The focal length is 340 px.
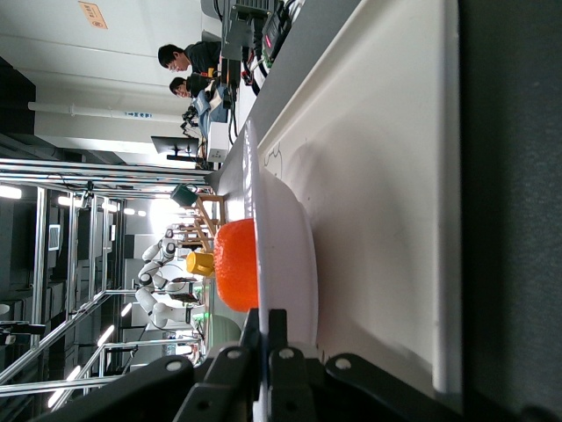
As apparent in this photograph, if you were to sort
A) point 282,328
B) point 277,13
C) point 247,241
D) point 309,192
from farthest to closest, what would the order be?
point 277,13, point 309,192, point 247,241, point 282,328

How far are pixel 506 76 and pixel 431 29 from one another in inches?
1.60

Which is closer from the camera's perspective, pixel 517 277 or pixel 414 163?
pixel 517 277

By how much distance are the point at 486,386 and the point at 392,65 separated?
0.12m

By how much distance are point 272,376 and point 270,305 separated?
0.05 metres

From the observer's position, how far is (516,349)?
83 millimetres

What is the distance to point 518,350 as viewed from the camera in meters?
0.08

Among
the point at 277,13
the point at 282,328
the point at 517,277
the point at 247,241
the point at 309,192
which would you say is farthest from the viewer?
the point at 277,13

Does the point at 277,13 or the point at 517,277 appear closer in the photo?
the point at 517,277

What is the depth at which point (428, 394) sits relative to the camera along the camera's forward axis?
0.11 metres

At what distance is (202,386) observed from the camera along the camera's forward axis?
0.10 meters

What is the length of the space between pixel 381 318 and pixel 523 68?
0.10 meters

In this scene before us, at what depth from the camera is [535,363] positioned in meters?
0.08

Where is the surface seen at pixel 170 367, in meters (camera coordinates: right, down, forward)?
(-0.036, 0.050, 0.109)

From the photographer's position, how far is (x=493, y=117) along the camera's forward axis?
0.09m

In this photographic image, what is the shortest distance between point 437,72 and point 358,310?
0.11 meters

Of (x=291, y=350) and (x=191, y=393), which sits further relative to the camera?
(x=291, y=350)

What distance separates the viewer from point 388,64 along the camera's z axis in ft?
0.48

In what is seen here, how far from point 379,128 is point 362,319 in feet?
0.29

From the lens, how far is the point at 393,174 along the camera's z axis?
0.14 m

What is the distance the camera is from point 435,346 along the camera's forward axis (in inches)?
3.90

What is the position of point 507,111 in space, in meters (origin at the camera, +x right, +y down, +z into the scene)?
(0.059, -0.026, 0.088)

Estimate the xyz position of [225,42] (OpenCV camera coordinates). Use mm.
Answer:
(-94, -274, 545)
